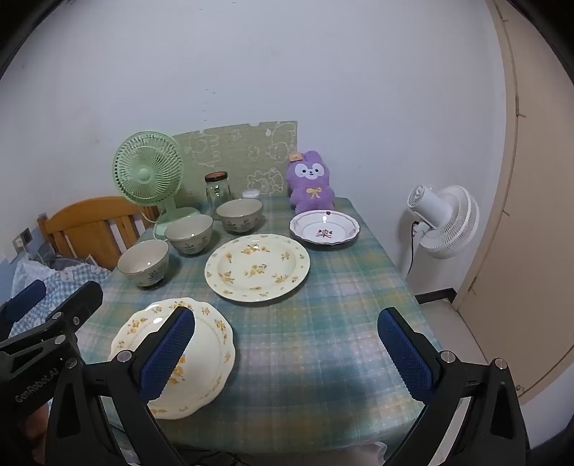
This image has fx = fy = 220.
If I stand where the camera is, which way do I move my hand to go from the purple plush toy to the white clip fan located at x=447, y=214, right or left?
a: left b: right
b
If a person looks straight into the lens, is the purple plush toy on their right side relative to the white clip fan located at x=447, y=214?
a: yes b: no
a
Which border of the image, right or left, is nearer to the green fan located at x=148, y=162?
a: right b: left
b
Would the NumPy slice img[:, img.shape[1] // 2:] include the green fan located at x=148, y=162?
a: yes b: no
b
